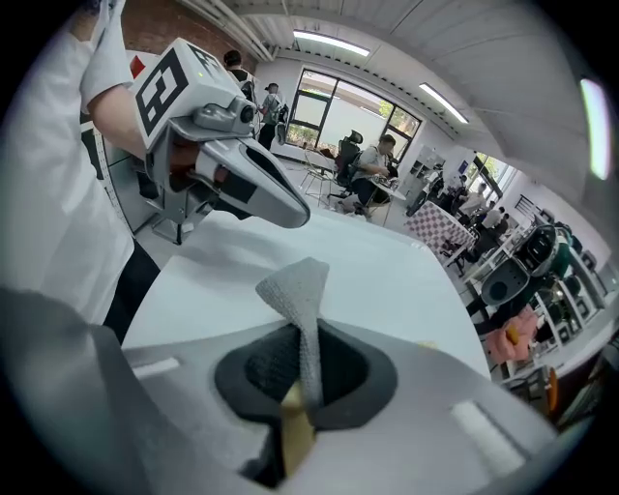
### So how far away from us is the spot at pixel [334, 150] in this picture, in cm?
381.6 centimeters.

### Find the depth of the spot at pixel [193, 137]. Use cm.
6.8 centimeters.

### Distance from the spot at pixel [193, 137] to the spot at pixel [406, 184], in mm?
4795 millimeters or so.

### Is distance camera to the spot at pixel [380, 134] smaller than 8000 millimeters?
Yes.

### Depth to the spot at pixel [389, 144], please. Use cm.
The camera is 159.6 centimeters from the spot at pixel [389, 144].

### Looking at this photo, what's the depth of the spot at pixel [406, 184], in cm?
Estimated at 354.2 centimeters.

